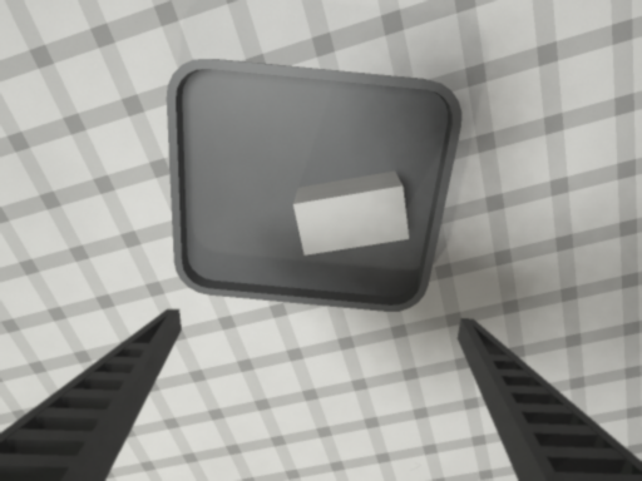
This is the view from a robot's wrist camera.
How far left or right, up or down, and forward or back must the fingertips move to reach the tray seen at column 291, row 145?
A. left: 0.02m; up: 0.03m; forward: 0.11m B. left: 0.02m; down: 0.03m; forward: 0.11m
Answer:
A
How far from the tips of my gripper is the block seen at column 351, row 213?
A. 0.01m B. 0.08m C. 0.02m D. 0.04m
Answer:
B
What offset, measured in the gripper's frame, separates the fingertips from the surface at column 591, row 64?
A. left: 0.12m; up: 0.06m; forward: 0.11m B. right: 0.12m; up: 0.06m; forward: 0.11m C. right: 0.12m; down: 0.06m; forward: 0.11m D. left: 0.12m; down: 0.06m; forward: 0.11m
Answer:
B
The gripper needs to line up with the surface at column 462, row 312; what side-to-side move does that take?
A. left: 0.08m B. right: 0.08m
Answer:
B
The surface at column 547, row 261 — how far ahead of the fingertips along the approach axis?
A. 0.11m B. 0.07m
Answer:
A
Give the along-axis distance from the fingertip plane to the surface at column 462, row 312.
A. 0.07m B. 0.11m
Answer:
B
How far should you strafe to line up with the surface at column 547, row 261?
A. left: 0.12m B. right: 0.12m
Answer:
B
